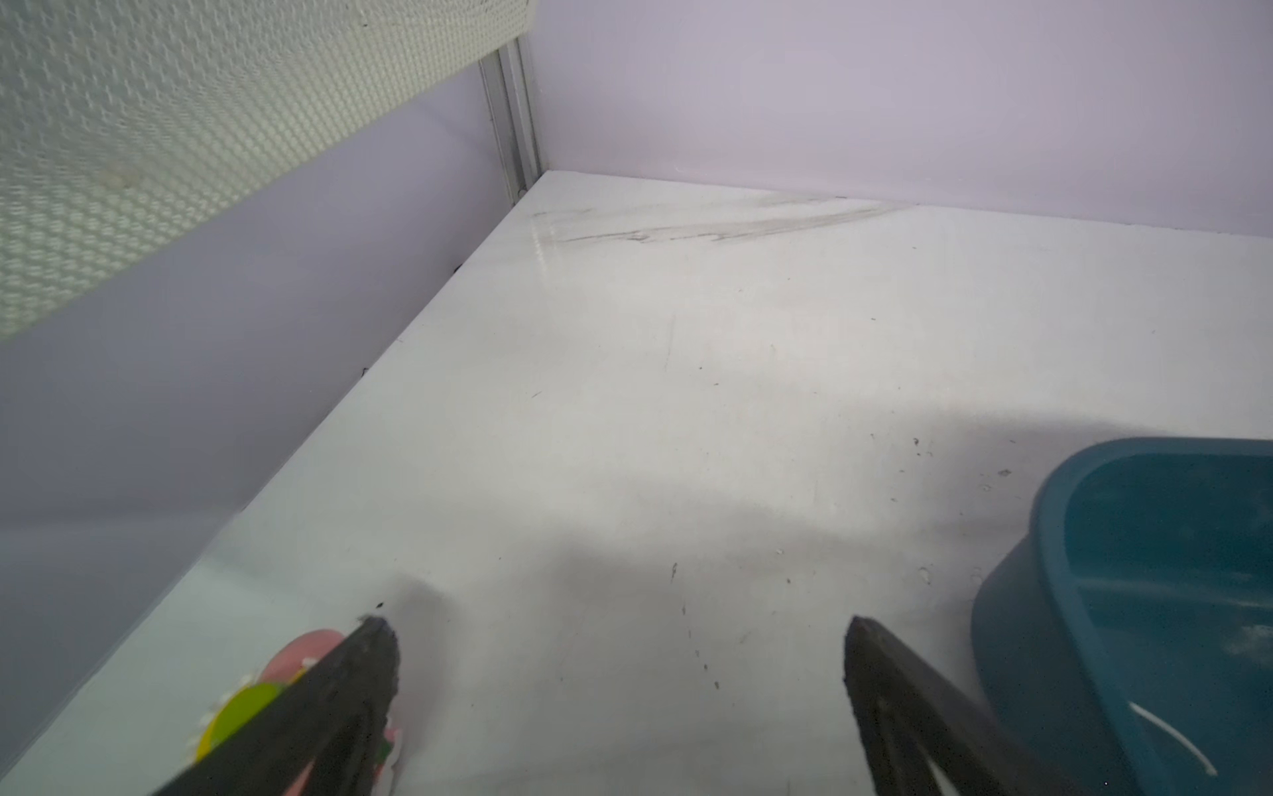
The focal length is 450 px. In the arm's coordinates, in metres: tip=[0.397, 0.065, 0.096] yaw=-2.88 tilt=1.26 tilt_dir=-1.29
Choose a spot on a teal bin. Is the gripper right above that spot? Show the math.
Teal bin: pixel (1124, 609)
Spot straight below the gripper: (638, 732)
Error right in the image ≈ 0.168 m
Error up in the image ≈ 0.027 m
Image right, in the arm's axes = (cos(yaw), sin(yaw)) = (cos(-2.88), sin(-2.88)) = (-0.966, -0.259)
Image up, in the arm's axes = (-sin(yaw), cos(yaw)) = (0.259, -0.966)
Move = error right × image right + error up × image up = 0.168 × (-0.966, -0.259) + 0.027 × (0.259, -0.966) = (-0.155, -0.070) m
Goal = tip + move = (0.397, 0.065) + (-0.155, -0.070) = (0.242, -0.005) m
Length of the move = √((-0.155)² + (-0.070)²) = 0.170 m
Lined up (within 0.02 m)? 0.170 ≥ 0.02, so no
